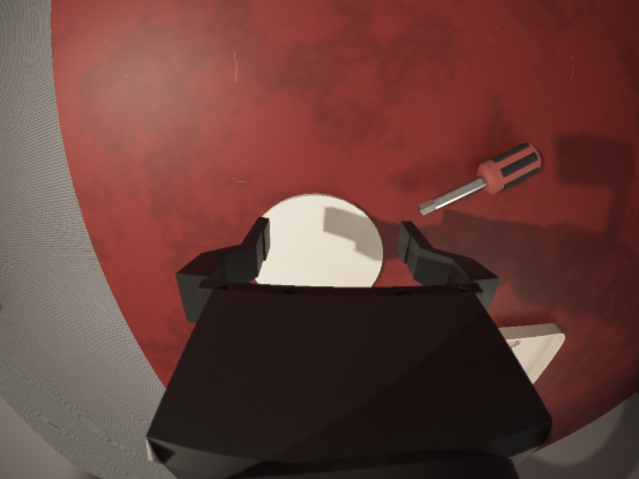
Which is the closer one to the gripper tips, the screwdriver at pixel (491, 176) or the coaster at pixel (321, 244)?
coaster
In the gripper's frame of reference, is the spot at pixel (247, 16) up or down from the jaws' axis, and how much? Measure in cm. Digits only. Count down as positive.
-11.5
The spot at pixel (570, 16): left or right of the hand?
right
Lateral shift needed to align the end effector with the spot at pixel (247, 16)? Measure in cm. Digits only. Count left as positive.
5.0
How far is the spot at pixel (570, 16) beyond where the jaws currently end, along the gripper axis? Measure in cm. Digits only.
4.5
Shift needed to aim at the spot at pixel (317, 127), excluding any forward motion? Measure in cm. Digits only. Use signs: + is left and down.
0.9, -4.7
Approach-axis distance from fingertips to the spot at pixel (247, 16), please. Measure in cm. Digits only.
4.4
